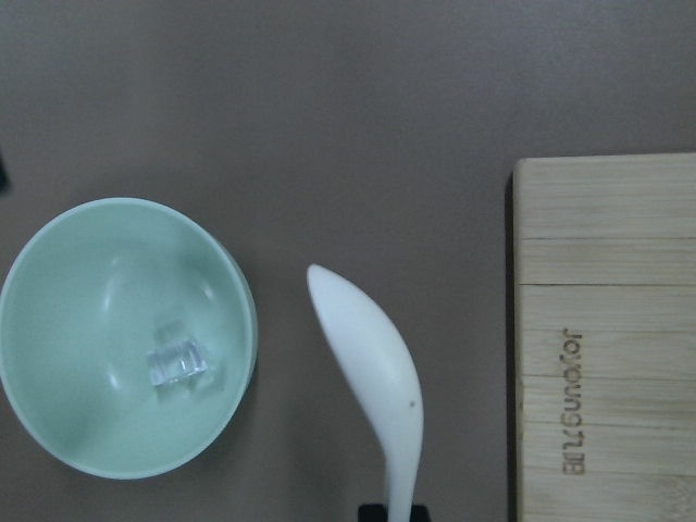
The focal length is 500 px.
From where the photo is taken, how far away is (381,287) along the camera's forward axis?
0.910ft

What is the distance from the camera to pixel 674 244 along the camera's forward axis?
0.795 feet

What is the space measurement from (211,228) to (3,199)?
0.141 meters

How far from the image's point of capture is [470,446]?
10.47 inches

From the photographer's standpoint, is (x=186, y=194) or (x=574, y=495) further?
(x=186, y=194)

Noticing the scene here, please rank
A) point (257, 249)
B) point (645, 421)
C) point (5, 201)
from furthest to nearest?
point (5, 201) → point (257, 249) → point (645, 421)

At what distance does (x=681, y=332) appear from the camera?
0.240m

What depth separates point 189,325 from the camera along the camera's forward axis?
288 mm

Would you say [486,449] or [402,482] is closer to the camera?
[402,482]

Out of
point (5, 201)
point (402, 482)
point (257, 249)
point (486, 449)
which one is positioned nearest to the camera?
point (402, 482)

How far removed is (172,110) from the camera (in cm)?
29.9

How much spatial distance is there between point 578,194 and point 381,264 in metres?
0.106

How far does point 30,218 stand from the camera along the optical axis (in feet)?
1.028

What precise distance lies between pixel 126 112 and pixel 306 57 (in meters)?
0.114

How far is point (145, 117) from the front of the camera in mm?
302

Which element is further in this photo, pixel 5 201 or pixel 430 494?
pixel 5 201

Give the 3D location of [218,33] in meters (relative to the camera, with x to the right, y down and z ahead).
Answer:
(-0.077, -0.134, 0.297)

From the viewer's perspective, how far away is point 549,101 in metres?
0.265

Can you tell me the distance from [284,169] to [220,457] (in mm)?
170

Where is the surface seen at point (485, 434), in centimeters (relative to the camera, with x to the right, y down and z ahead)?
(7.2, 9.2, 26.5)

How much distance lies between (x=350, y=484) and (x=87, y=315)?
175 millimetres

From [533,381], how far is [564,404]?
0.060 feet

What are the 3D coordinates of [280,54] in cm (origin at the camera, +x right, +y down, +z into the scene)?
(-4.0, -11.8, 29.0)
